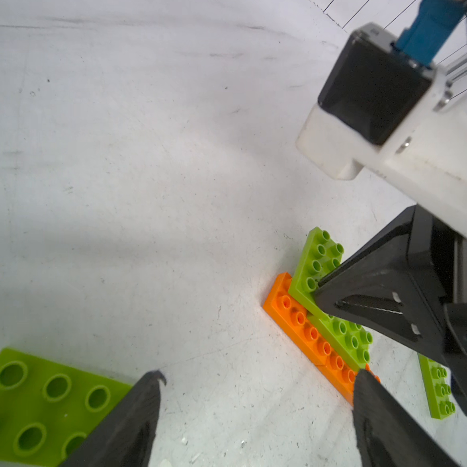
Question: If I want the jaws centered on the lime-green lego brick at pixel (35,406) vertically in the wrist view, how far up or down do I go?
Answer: 14 millimeters down.

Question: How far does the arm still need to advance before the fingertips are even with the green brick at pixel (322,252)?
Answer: ~118 millimeters.

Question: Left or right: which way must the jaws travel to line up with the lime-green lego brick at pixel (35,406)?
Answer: Left.

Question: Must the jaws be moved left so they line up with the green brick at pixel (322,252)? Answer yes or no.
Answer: No.

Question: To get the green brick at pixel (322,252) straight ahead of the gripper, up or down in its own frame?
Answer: Down.

